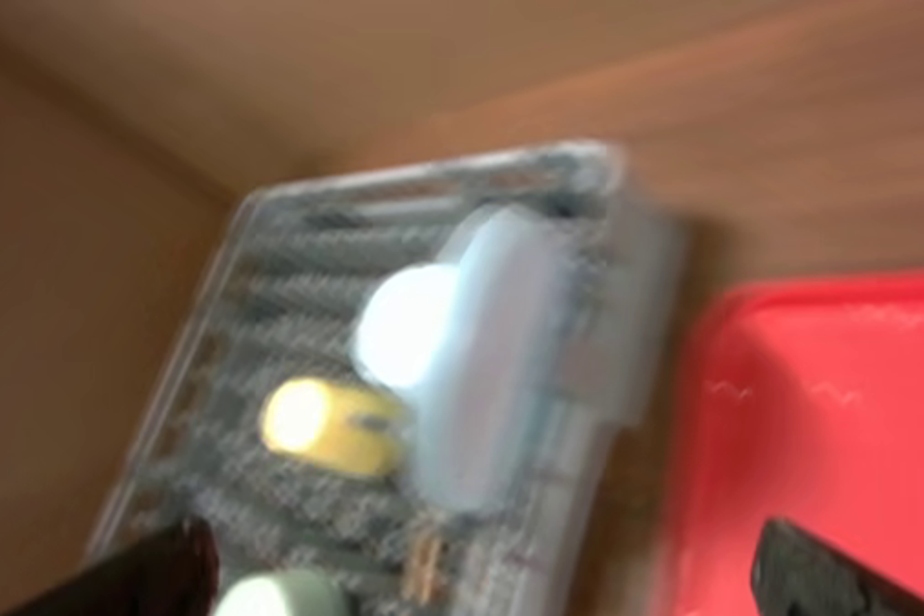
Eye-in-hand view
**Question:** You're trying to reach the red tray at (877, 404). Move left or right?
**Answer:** right

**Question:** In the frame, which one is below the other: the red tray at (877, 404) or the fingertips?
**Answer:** the fingertips

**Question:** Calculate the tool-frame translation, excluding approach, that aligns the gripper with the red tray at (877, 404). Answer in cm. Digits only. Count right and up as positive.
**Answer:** [22.0, -10.6]

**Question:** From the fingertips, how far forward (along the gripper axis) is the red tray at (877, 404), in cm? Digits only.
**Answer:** 21.3

